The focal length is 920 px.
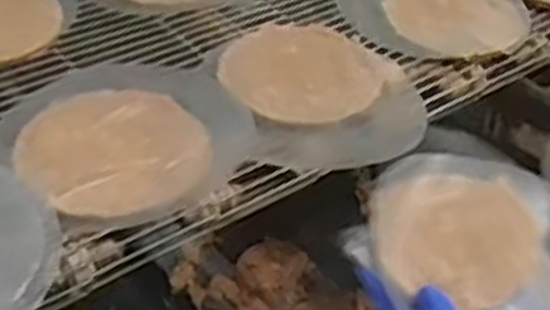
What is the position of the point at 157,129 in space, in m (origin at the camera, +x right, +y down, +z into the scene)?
(-0.057, -0.013, 0.456)

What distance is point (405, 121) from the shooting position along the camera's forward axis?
487mm

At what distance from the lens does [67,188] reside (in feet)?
1.38

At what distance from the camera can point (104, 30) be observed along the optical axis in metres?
0.52

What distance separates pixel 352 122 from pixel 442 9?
0.13 meters

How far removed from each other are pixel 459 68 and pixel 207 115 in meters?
0.16

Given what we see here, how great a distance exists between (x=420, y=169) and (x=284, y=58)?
98mm

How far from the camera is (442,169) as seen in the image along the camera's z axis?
51.2 centimetres

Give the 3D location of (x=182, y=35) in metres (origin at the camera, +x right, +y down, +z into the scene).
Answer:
(-0.052, -0.068, 0.531)

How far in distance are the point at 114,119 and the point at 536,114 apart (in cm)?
46.2

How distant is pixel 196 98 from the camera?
18.70 inches

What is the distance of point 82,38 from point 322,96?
0.14 metres

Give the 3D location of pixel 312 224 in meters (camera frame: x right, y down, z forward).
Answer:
(0.037, 0.069, 0.914)

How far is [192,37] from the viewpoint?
531mm

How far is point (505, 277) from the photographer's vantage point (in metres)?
0.47

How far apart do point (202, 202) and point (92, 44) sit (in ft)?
0.43

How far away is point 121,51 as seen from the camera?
513 mm

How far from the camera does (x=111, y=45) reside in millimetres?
515
